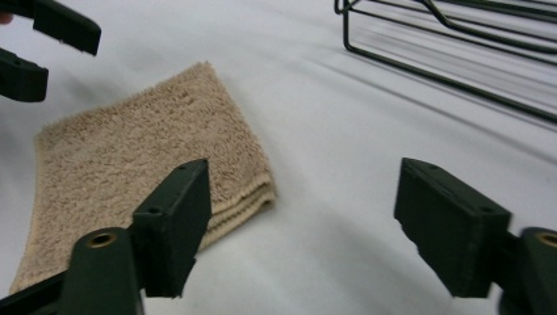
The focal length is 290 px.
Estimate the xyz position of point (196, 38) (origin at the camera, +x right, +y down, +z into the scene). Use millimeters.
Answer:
(-80, -116, 278)

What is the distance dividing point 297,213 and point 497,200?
0.096m

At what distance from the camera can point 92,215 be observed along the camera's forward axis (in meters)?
0.146

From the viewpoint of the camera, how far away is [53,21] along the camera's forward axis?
7.93 inches

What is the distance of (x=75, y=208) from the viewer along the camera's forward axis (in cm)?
15.1

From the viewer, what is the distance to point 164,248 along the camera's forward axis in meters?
0.065

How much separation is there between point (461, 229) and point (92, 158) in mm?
187

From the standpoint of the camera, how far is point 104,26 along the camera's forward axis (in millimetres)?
330

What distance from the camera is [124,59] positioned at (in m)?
0.275

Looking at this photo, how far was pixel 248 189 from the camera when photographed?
15.0 centimetres

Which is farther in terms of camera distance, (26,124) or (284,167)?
(26,124)

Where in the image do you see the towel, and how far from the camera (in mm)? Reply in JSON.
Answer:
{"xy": [145, 158], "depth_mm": 165}

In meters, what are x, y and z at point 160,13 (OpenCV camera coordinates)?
(-0.135, -0.165, 0.327)

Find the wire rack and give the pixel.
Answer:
(453,53)

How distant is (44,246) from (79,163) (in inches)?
1.98

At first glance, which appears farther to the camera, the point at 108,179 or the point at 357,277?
the point at 108,179

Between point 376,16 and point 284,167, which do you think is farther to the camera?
point 376,16

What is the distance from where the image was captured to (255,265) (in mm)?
135

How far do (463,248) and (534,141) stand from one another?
0.129 meters
